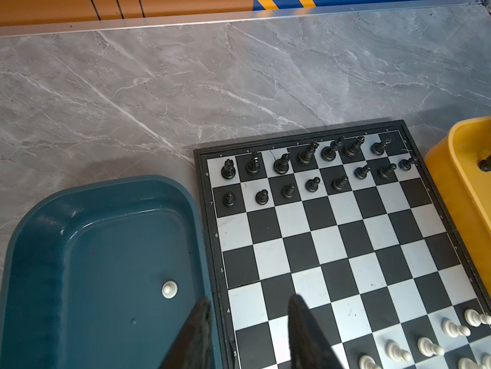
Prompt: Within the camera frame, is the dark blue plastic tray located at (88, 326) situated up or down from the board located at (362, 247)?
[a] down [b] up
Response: a

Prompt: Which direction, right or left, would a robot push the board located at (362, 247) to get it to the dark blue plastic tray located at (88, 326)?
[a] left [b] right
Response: a

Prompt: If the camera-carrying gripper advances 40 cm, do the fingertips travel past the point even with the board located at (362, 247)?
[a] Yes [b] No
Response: a

